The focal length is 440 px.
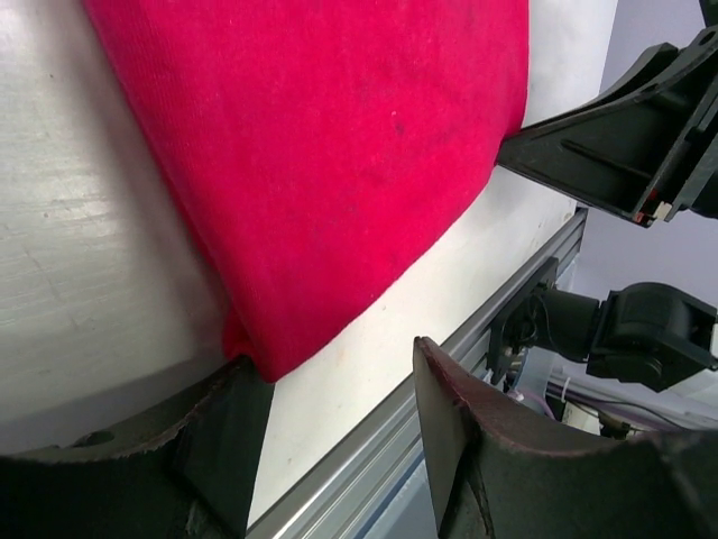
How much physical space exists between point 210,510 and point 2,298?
0.058 meters

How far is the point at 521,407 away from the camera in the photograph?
0.089 meters

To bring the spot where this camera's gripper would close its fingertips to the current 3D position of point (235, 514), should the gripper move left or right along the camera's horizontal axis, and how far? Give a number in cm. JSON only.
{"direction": "left", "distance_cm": 2.3}

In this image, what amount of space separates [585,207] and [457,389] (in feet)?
2.192

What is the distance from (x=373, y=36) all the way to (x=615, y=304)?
367mm

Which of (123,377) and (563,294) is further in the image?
(563,294)

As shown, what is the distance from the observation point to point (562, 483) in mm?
47

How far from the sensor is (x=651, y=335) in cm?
35.8

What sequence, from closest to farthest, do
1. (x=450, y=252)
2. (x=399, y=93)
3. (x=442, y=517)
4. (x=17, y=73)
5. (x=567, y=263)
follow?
(x=17, y=73) → (x=442, y=517) → (x=399, y=93) → (x=450, y=252) → (x=567, y=263)

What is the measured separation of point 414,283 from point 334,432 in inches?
3.34

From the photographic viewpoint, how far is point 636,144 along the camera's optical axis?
226 millimetres

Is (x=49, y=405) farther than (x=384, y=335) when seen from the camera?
No

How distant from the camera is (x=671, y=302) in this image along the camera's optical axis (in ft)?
1.222

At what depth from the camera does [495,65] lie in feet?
0.681

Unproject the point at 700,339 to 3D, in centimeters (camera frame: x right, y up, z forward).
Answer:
(27.7, -5.5, 35.8)

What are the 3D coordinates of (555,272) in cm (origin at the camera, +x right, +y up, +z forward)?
(22.3, 0.1, 51.3)

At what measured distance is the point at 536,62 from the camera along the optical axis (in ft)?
1.022

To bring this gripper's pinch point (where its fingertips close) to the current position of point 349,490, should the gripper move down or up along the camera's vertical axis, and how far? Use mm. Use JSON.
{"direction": "down", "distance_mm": 85}

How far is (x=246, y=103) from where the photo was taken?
0.343 ft

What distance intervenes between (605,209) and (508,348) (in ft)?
0.613

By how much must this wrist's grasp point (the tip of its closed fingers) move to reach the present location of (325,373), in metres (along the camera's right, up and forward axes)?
(-0.009, -0.017, 0.034)

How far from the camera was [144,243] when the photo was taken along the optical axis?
0.341 feet

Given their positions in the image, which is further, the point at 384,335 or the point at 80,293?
the point at 384,335

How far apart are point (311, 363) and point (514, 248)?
0.267 m

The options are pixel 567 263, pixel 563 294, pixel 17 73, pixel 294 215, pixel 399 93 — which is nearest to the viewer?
pixel 17 73

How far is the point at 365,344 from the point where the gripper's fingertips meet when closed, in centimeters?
5.7

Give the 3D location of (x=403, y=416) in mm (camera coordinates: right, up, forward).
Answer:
(22, -84, 256)
